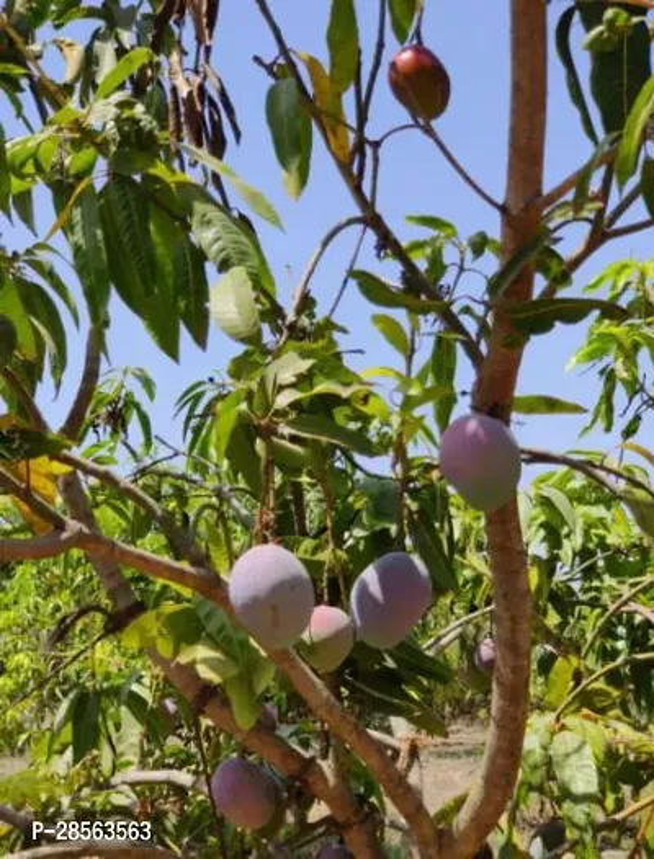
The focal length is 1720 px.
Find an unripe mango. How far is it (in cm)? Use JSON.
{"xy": [272, 595], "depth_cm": 165.1}
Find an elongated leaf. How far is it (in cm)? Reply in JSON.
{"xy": [89, 253], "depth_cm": 167.0}
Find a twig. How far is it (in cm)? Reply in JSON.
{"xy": [311, 273], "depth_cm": 168.0}
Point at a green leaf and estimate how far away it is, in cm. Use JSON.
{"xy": [573, 71], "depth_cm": 161.3}
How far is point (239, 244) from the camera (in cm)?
166.3
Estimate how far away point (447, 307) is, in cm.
164.9
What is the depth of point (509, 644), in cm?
181.1
